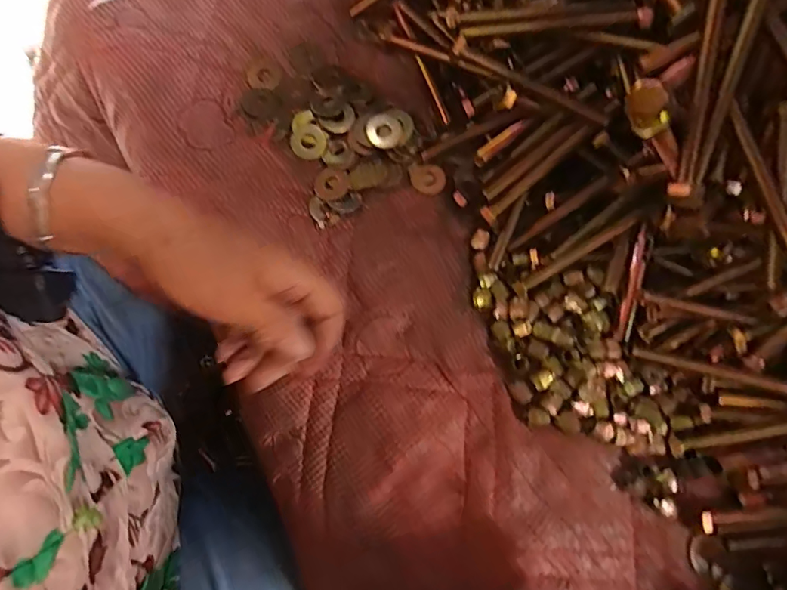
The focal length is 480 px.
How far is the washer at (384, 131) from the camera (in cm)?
33.0
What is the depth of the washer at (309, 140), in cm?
33.0
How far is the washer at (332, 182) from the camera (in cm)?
32.8
